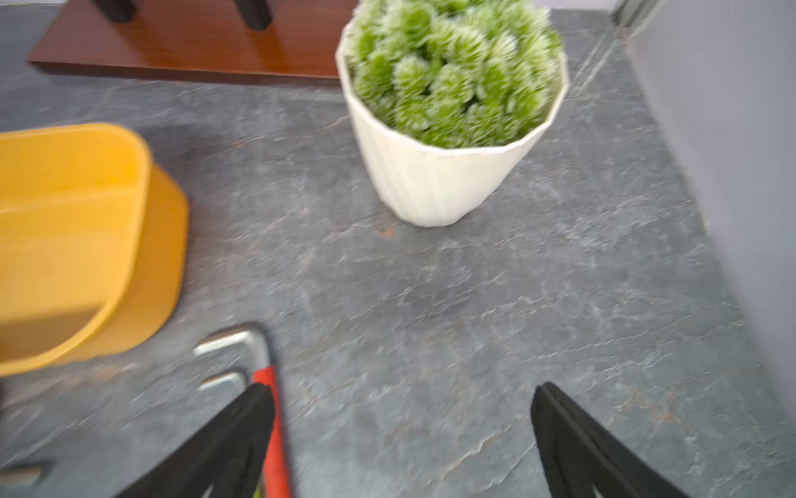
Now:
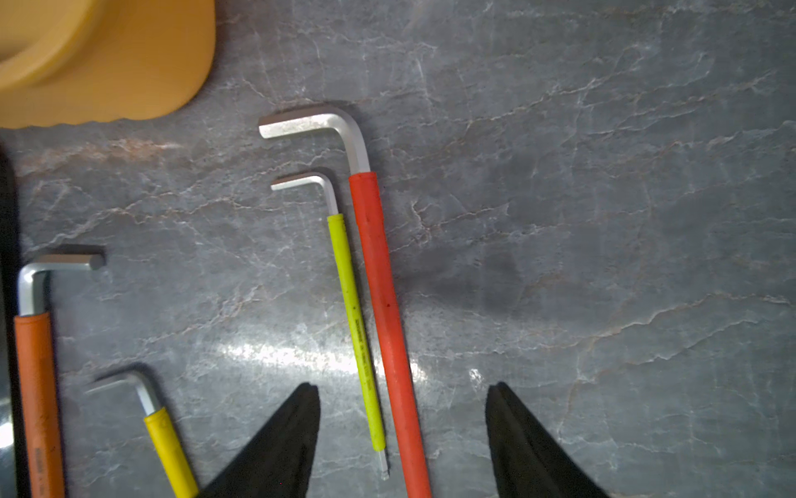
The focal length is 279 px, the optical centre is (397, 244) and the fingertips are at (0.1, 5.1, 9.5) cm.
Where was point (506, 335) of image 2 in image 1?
[376, 484]
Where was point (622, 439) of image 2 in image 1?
out of view
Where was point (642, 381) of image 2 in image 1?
out of view
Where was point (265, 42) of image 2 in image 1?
[209, 292]
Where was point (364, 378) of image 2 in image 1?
out of view
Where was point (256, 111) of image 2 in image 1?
[198, 334]
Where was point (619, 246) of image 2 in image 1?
[444, 392]
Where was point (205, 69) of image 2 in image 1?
[168, 313]
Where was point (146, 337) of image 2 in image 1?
out of view
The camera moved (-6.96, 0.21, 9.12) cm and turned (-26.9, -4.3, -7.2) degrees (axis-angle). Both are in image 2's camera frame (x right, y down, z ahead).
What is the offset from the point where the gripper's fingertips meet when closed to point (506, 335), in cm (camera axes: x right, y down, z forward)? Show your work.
Match in image 1: (376, 484)
Lens distortion: small
Without the rotation = (376, 484) rotated by (26.9, 4.3, 7.2) degrees = (383, 310)
Shift in x = 383 - 506 = -123 px
Pixels from centre = 383 - 397 = -14 px
Depth = (focal length · move right - pixels from centre · move ahead) / shift = (279 · (-6.96) - (-14) · 9.12) / (-123) = (-1941.84 - (-127.68)) / (-123) = -1814.16 / (-123) = 14.7 cm
Right of the camera ≈ 5.7 cm
Down from the camera ≈ 4.5 cm
From the fingertips = (right, down, depth) - fingertips = (5.7, 4.5, 14.7) - (0.1, 5.1, 9.5) = (5.6, -0.6, 5.2) cm
Between the fingers? no
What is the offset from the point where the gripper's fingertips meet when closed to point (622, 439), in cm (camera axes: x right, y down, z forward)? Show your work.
Match in image 1: out of view, so can't triangulate
Depth ≈ 15.6 cm
Right of the camera ≈ 12.6 cm
Down from the camera ≈ 10.2 cm
From the fingertips = (right, down, depth) - fingertips = (12.6, 10.2, 15.6) - (0.1, 5.1, 9.5) = (12.5, 5.1, 6.1) cm
Between the fingers? no
